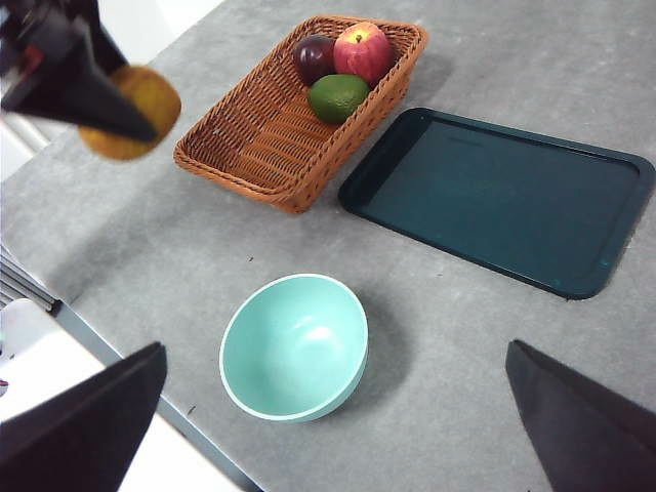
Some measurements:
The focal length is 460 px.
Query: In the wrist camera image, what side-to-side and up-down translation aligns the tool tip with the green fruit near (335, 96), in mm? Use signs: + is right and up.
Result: -1, +39
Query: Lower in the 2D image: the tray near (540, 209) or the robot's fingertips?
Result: the robot's fingertips
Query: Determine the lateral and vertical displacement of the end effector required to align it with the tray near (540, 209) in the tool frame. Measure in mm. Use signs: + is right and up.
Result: +185, -51
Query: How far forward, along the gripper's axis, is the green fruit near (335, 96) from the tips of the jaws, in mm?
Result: 435
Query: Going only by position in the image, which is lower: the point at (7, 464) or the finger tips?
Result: the point at (7, 464)
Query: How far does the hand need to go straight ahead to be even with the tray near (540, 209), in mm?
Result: 300
